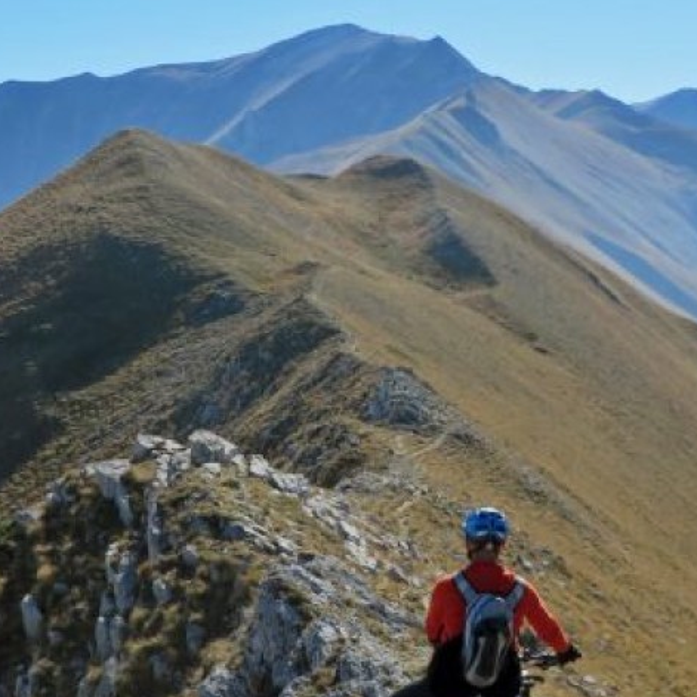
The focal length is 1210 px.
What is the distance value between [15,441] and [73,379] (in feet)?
20.9

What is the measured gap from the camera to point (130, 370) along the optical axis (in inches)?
2988

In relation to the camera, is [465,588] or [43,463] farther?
[43,463]

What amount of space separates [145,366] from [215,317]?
5764 millimetres

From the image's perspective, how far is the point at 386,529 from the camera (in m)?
31.3

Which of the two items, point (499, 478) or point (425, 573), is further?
point (499, 478)

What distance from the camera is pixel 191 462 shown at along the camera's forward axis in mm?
32065

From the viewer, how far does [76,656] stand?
1075 inches

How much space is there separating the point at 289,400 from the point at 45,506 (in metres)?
23.5

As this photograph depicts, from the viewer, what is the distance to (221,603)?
82.5 feet

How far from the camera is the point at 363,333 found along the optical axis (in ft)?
210

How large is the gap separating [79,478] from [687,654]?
68.3ft

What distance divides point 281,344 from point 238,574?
3918 cm

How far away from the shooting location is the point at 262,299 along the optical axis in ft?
255

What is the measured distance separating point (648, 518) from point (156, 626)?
129 ft

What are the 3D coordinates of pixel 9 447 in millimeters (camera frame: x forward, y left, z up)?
(72763, 19859, -5953)

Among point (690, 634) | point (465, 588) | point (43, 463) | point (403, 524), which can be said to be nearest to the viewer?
point (465, 588)

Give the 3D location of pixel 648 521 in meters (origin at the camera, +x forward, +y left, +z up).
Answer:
(59.16, -15.06, -8.70)

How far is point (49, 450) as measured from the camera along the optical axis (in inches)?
2786

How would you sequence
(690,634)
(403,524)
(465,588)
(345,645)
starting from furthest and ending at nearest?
(690,634) > (403,524) > (345,645) > (465,588)

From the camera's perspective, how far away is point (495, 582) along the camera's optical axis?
1357 cm

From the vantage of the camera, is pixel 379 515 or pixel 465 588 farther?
pixel 379 515

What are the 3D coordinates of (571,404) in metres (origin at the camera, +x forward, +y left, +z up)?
(77.12, -14.46, -3.67)
